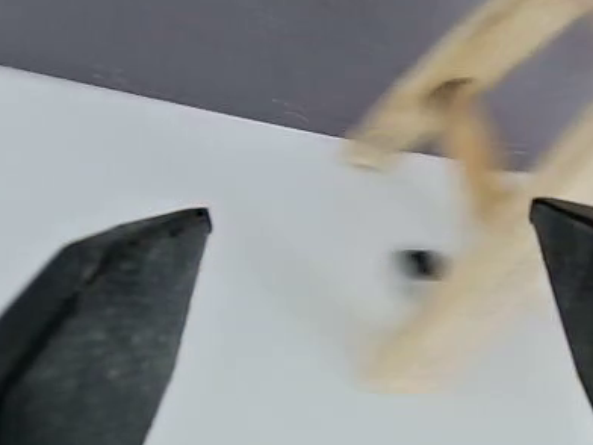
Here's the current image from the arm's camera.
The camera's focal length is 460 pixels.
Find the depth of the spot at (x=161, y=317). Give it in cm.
8.7 cm
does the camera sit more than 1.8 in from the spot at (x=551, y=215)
yes
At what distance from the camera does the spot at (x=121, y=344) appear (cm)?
7.4 cm
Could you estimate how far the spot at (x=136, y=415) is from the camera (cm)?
7.9 cm
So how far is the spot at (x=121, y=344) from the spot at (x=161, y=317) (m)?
0.013 m
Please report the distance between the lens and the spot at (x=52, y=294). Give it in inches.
2.5 in
